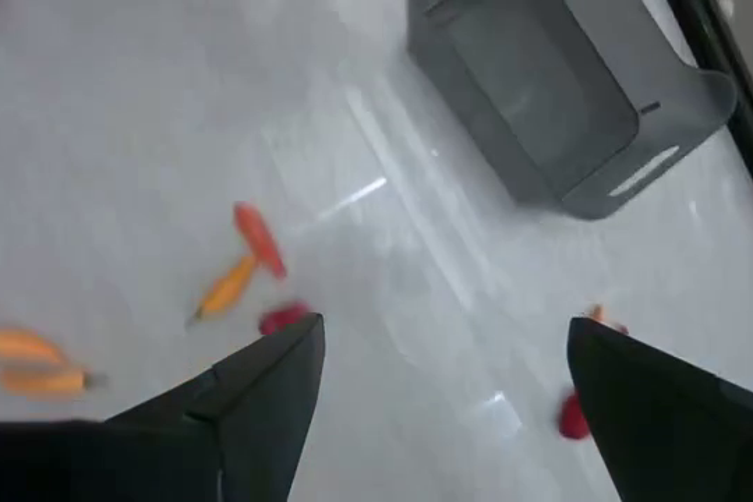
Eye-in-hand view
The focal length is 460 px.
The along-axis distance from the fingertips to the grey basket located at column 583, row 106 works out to 11 in.
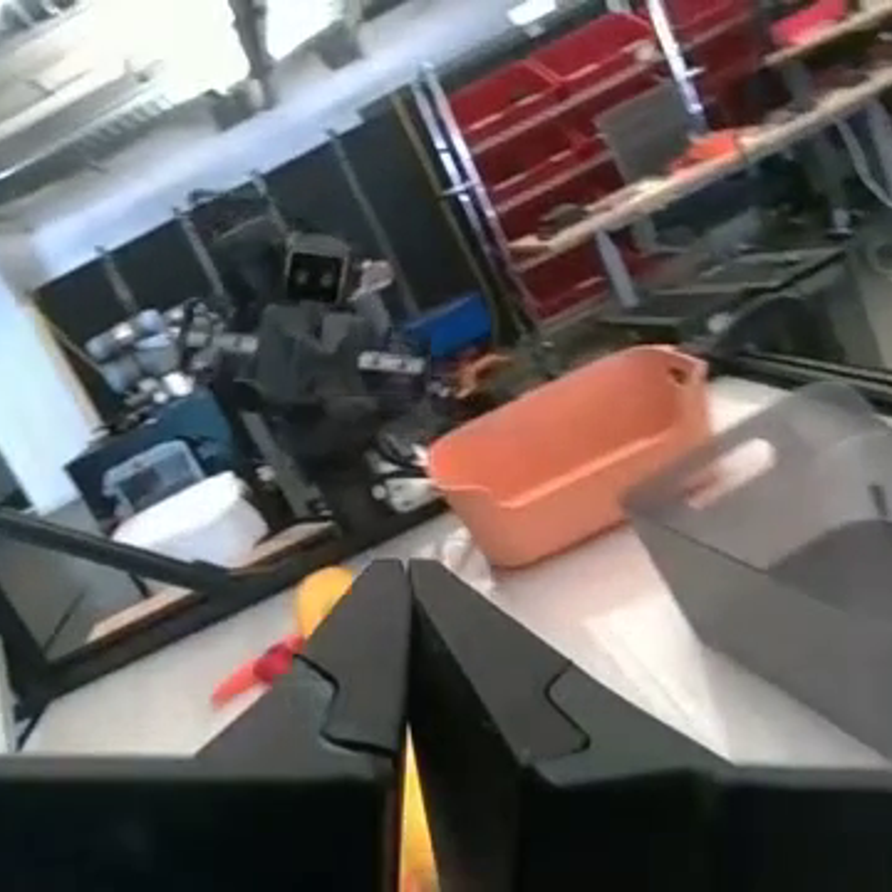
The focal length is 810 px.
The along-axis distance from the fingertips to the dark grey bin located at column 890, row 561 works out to 10 in.
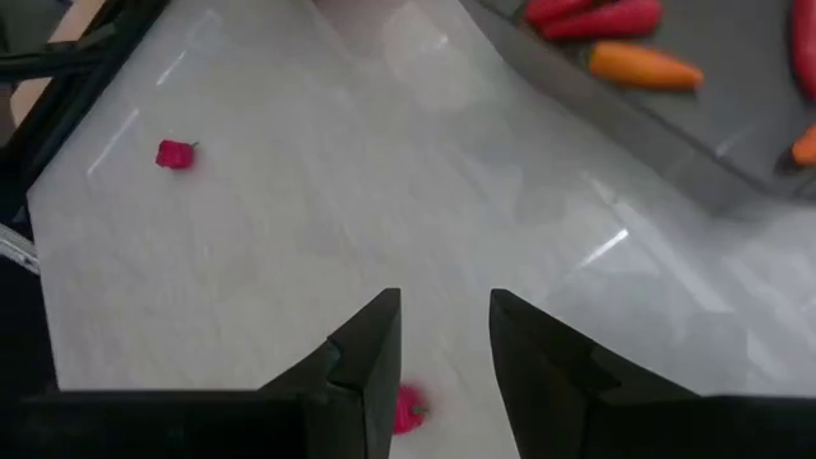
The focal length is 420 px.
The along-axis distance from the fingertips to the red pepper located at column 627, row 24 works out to 6 in.
